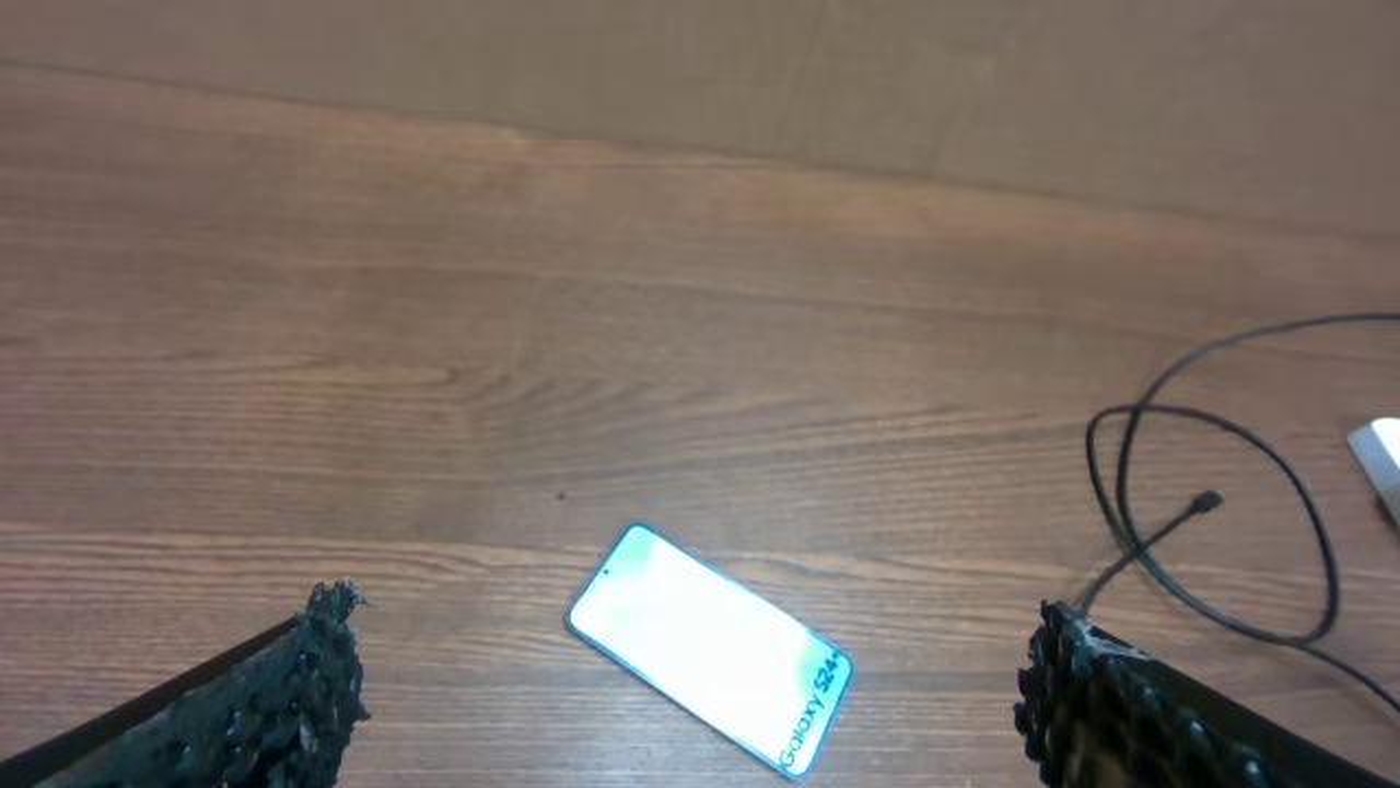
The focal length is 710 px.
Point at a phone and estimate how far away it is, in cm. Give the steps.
Pixel: (707, 642)
Edges: (600, 569), (830, 724)
Size in the image = sqrt((830 - 600)^2 + (724 - 569)^2) = 277 px
True size: about 15.7 cm
Depth = focal length * true size / size in the image = 710 * 15.7 / 277 = 40.2 cm
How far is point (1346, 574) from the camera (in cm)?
52.0
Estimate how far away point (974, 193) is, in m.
0.679
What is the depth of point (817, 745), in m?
0.389
